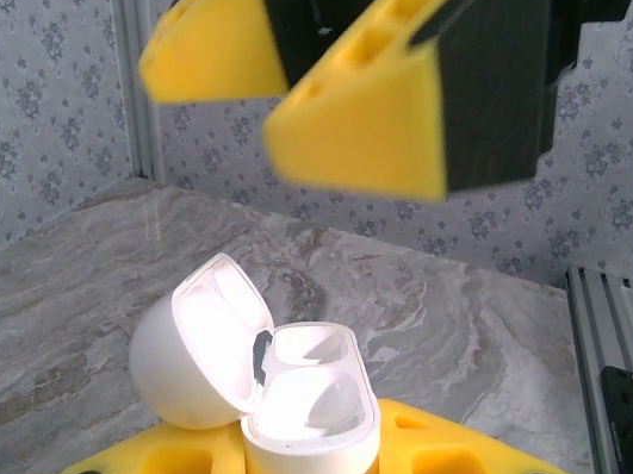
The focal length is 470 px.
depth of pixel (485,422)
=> Approx. 0.444 m
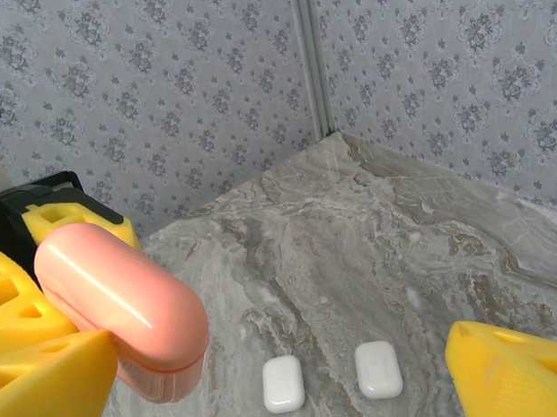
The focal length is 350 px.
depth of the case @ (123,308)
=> Approx. 0.088 m
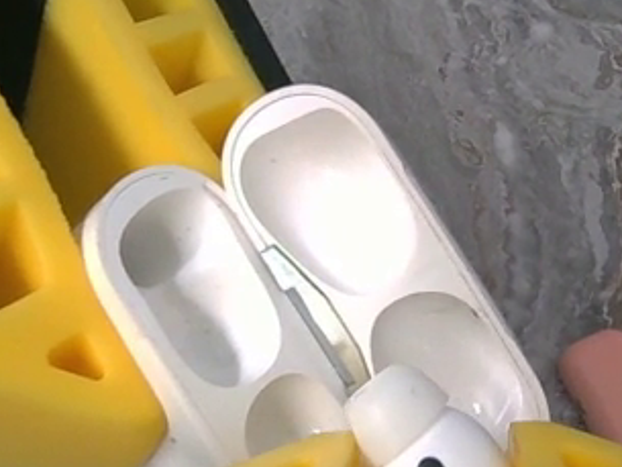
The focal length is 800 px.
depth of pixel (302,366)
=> Approx. 0.096 m
